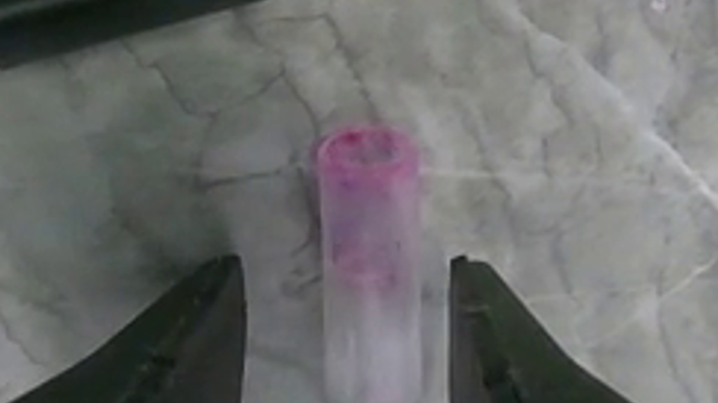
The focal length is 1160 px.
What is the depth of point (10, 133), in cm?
13.2
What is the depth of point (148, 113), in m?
0.137
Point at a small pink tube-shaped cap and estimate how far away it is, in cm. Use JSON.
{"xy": [369, 183], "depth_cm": 14.8}
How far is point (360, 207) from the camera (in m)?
0.150
